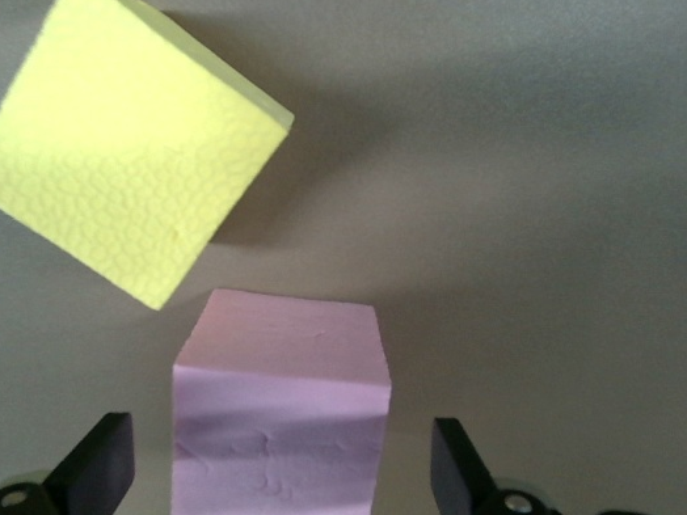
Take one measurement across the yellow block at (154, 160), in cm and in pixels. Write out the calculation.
Physical size ≈ 5.8 cm
Opposite edges: (19, 71), (229, 209)
Size in the image = √((229 - 19)² + (209 - 71)²) = 251 px
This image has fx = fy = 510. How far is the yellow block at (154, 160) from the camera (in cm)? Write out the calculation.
Depth = focal length · physical size / size in the image = 510 · 5.8 / 251 = 11.8 cm
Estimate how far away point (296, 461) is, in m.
0.152
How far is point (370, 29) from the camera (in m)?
0.171
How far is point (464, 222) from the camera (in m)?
0.191
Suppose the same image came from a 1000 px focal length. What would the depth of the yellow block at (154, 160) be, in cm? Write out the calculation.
Depth = focal length · physical size / size in the image = 1000 · 5.8 / 251 = 23.1 cm
